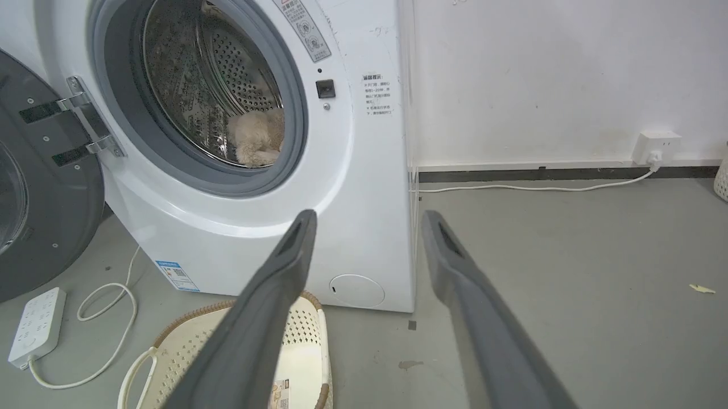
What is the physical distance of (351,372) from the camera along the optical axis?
572 mm

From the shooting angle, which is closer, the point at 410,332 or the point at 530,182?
the point at 410,332

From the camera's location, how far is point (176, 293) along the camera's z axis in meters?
0.792

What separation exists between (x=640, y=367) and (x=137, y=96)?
1.045 metres

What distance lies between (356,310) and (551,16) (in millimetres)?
876

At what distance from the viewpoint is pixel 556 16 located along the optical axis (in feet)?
2.202

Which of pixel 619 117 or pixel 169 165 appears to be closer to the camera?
pixel 169 165

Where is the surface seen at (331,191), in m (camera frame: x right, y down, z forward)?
(-0.052, -0.054, 0.464)

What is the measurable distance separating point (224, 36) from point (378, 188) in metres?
0.543

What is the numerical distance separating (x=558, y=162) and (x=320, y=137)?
2.718ft

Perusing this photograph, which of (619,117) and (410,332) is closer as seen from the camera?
(410,332)

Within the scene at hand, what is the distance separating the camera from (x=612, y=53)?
690 mm

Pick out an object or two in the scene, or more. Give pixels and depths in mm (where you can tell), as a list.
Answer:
- socket (657,144): 809 mm
- white power strip (37,327)
- looping cable (136,308)
- cream basket (179,358): 523 mm

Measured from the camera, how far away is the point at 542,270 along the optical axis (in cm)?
68.7

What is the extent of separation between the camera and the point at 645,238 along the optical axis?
0.703 meters

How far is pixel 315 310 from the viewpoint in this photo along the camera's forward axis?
1.740ft

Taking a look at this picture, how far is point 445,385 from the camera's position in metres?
0.526

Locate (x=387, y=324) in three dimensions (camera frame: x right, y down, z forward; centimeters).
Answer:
(5.6, 23.2, 64.2)
